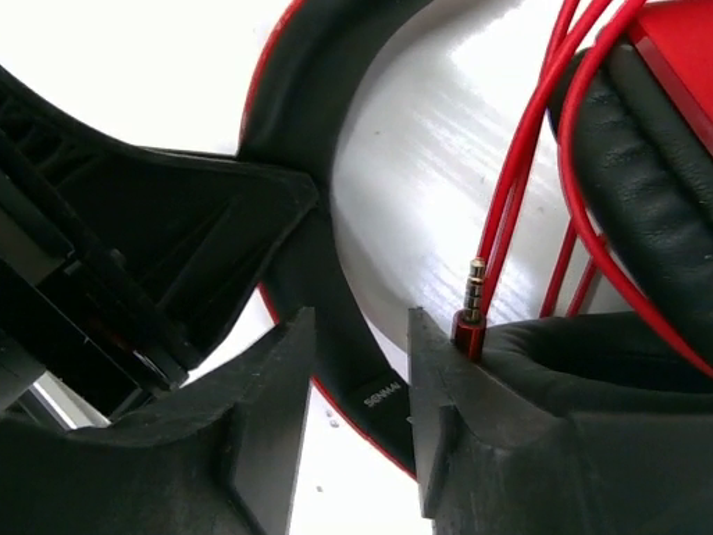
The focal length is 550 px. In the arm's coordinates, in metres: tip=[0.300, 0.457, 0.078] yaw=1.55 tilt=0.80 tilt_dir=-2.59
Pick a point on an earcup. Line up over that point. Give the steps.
Earcup: at (691, 242)
Where the gripper would land: (441, 274)
Gap right in the image ≈ 0.076 m
Gap up in the image ≈ 0.031 m
Image right, in the arm's axes = (cos(yaw), sin(yaw)) = (cos(1.55), sin(1.55)) = (0.021, 1.000)
Image up, in the arm's axes = (-sin(yaw), cos(yaw)) = (-1.000, 0.021)
Move = gap right × image right + gap up × image up = 0.076 × (0.021, 1.000) + 0.031 × (-1.000, 0.021) = (-0.029, 0.077) m
Goal = tip + move = (0.300, 0.457) + (-0.029, 0.077) = (0.271, 0.534) m
Length of the move = √((-0.029)² + 0.077²) = 0.082 m
Lined up to begin with (within 0.02 m)? 0.082 ≥ 0.02, so no
